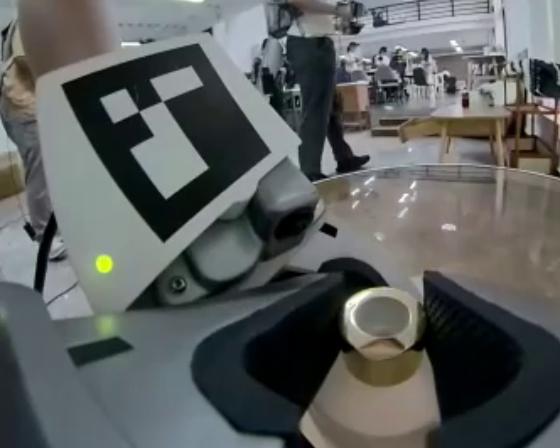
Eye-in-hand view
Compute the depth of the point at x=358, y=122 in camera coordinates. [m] Approximately 3.64m
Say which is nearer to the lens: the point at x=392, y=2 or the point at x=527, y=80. The point at x=527, y=80
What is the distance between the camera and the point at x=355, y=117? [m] Approximately 3.64m
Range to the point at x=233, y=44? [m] Approximately 4.71m
